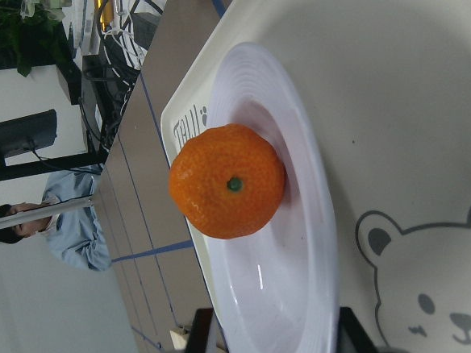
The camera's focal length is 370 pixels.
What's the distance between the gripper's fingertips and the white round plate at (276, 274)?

approximately 0.120 m

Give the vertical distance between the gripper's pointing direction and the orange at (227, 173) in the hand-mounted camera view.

up by 0.065 m

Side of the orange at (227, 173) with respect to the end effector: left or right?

left

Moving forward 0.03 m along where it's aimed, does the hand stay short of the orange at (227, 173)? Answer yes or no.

yes

